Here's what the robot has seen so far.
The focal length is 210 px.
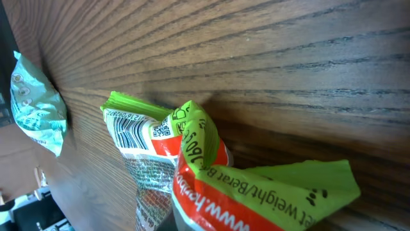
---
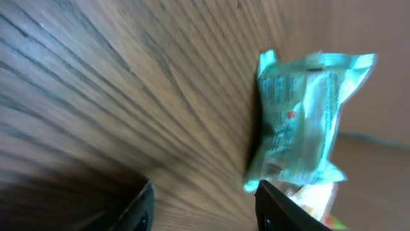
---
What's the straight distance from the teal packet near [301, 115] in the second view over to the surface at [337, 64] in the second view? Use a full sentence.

The real-world distance between the teal packet near [301, 115] in the second view and the surface at [337, 64] in the second view is approximately 4.2 cm.

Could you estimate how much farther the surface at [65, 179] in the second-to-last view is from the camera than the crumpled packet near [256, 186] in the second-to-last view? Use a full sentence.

Along the optical axis, the surface at [65, 179] in the second-to-last view is offset behind the crumpled packet near [256, 186] in the second-to-last view by 38.8 cm.

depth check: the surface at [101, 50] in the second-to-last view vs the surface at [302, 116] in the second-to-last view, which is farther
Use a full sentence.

Of the surface at [101, 50] in the second-to-last view and the surface at [302, 116] in the second-to-last view, the one with the larger depth is the surface at [101, 50] in the second-to-last view.

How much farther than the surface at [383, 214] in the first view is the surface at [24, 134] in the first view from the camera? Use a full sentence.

Measured from the camera, the surface at [24, 134] in the first view sits behind the surface at [383, 214] in the first view by 62.9 cm.

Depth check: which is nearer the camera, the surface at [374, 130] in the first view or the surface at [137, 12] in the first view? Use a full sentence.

Depth-wise, of the surface at [374, 130] in the first view and the surface at [137, 12] in the first view, the nearer is the surface at [374, 130] in the first view.

